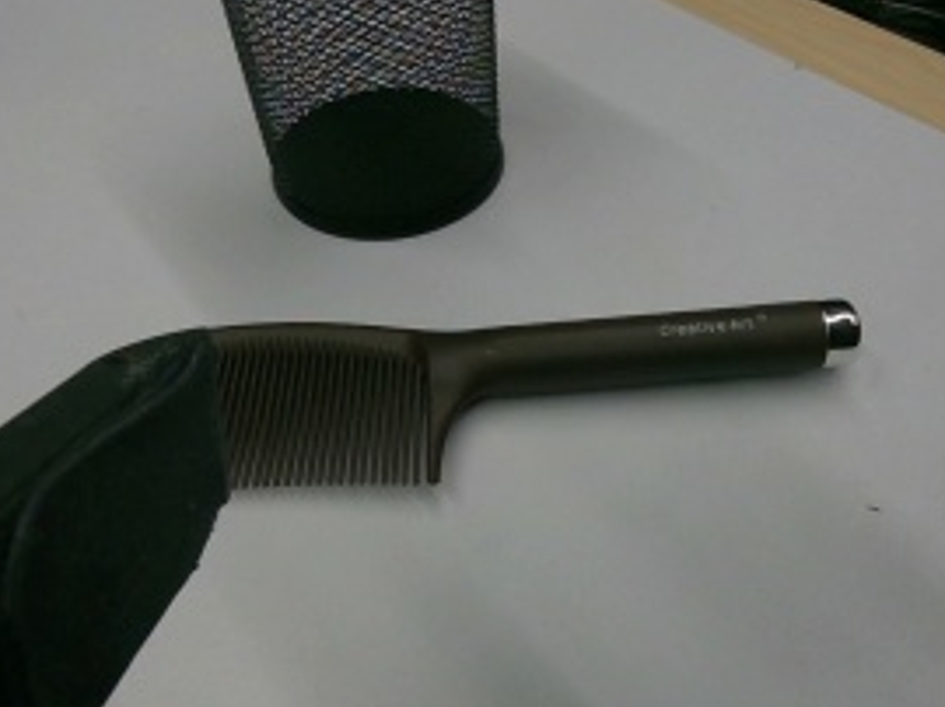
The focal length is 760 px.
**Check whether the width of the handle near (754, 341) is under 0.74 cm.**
No.

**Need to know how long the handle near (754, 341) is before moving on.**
Around 11.2 cm.

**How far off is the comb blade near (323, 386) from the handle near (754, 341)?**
Around 11.3 cm.

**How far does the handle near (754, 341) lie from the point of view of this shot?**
Around 19.8 cm.

